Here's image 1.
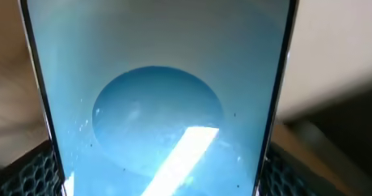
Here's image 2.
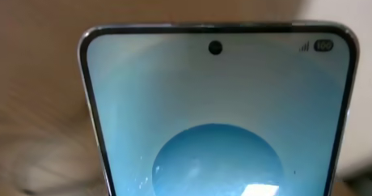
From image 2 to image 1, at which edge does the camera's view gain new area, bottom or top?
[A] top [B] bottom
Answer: B
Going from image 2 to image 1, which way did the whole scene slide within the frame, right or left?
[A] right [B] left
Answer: B
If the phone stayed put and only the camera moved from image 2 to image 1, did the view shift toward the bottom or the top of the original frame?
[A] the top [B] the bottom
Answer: B
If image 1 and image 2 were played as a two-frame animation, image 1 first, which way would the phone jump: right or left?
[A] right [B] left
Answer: A
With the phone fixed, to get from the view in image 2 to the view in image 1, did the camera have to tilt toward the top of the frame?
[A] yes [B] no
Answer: B
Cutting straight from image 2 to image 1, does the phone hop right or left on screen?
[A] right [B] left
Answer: B
